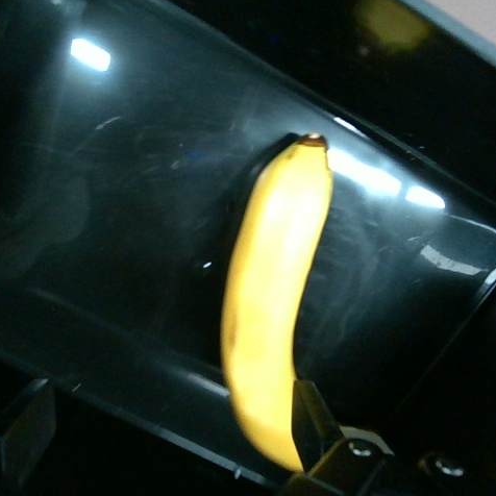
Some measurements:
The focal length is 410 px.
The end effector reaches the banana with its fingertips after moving 1.8 in right, 1.7 in up and 1.1 in forward.
